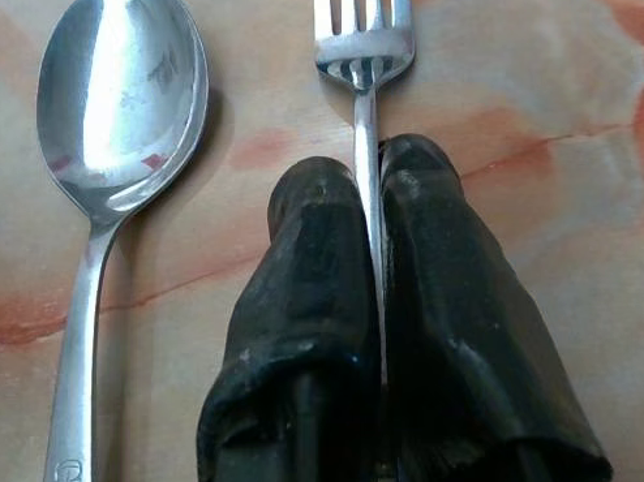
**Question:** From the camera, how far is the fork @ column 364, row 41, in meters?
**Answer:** I'd estimate 0.130 m.

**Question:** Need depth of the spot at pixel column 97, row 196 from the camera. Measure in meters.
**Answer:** It's 0.109 m away.

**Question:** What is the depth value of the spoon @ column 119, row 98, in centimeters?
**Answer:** Estimated at 11.1 cm.

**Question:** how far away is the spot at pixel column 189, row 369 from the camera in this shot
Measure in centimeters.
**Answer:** The spot at pixel column 189, row 369 sits about 9.9 cm away.

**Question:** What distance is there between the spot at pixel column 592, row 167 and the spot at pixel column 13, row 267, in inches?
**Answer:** It comes to 4.9 in.

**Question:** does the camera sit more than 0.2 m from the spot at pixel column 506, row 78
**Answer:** no

